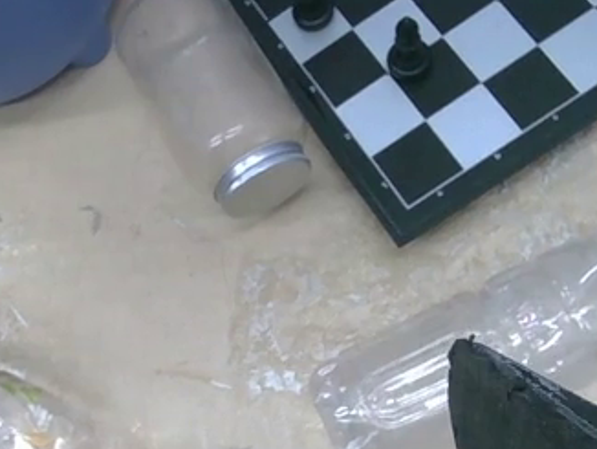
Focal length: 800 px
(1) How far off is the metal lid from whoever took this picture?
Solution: Approx. 41cm.
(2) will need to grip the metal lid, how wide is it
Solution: Approx. 5cm.
